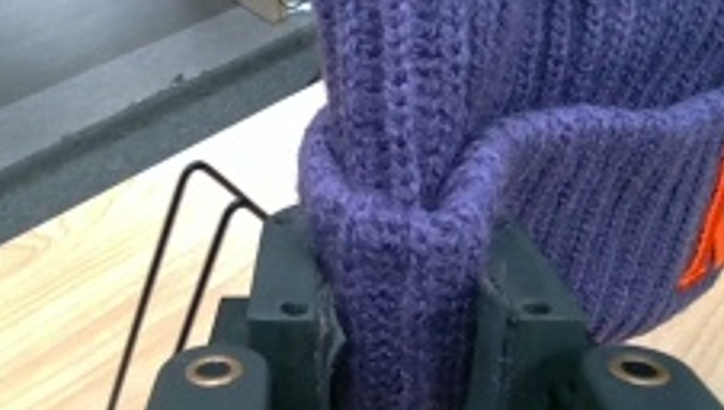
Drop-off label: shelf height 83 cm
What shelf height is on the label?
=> 83 cm
Estimate the distance between the camera and the spot at (78, 81). (Unit: m) Digits only.
=> 1.562
Distance of the spot at (398, 209) relative to the cuff seen at (402, 318) in m? Digits only.
=> 0.014
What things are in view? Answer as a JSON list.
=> ["purple ribbed knitted item", "dark gripper jaws", "bent black wire", "light wood surface", "orange piece at the right edge", "grey surface in the background"]
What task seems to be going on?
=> A gripper is holding a purple knitted item above a wooden surface.
Tell me if the cuff seen at (402, 318) is nearer to the camera than 0.17 metres. (yes/no)
=> Yes.
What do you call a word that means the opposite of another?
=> An antonym
distance camera the spot at (123, 148)
(Unit: m) Digits only.
=> 1.414
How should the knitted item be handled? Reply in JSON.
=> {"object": "purple knitted item", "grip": "gentle but firm pinch on a thick fold", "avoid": "snagging or stretching the yarn"}
